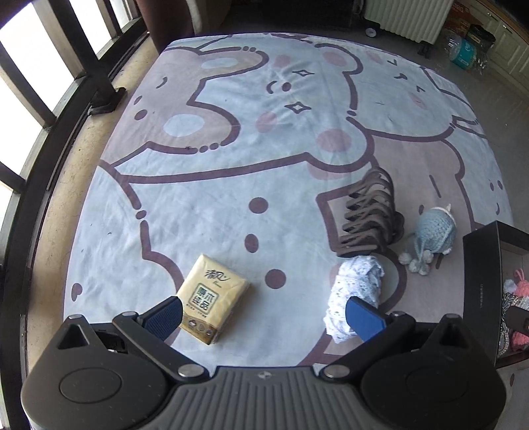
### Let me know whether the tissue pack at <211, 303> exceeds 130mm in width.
no

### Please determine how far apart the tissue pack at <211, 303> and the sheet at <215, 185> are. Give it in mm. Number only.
137

